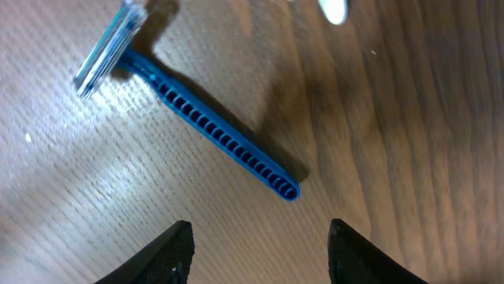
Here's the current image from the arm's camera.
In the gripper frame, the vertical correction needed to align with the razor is 60 mm up.
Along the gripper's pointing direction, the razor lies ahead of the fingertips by 31 mm.
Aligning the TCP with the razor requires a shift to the left.
